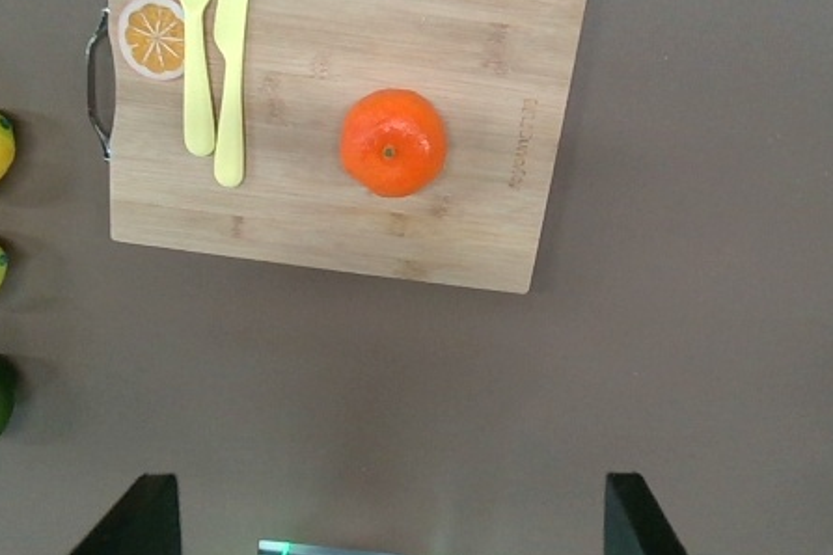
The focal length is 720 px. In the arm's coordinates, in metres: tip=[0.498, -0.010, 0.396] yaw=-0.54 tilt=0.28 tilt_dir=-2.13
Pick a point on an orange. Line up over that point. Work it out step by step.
Orange: at (394, 135)
Going straight down, the gripper lands at: (425, 127)
Gap right in the picture ≈ -0.020 m
Gap up in the picture ≈ -0.003 m
Picture right, in the arm's axes = (cos(yaw), sin(yaw)) = (cos(-0.54), sin(-0.54)) = (0.858, -0.514)
Picture up, in the arm's axes = (-sin(yaw), cos(yaw)) = (0.514, 0.858)
Move = gap right * picture right + gap up * picture up = -0.020 * (0.858, -0.514) + (-0.003) * (0.514, 0.858) = (-0.019, 0.008) m
New position = tip + move = (0.498, -0.010) + (-0.019, 0.008) = (0.479, -0.002) m
Distance to move = sqrt((-0.019)^2 + 0.008^2) = 0.021 m
Lined up to begin with (within 0.02 m)? 0.021 >= 0.02, so no
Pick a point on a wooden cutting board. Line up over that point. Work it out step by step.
Wooden cutting board: at (349, 23)
Going straight down, the gripper lands at: (425, 127)
Gap right in the picture ≈ -0.053 m
Gap up in the picture ≈ 0.063 m
Picture right, in the arm's axes = (cos(yaw), sin(yaw)) = (cos(-0.54), sin(-0.54)) = (0.858, -0.514)
Picture up, in the arm's axes = (-sin(yaw), cos(yaw)) = (0.514, 0.858)
Move = gap right * picture right + gap up * picture up = -0.053 * (0.858, -0.514) + 0.063 * (0.514, 0.858) = (-0.013, 0.081) m
New position = tip + move = (0.498, -0.010) + (-0.013, 0.081) = (0.485, 0.071) m
Distance to move = sqrt((-0.013)^2 + 0.081^2) = 0.082 m
Lined up to begin with (within 0.02 m)? 0.082 >= 0.02, so no
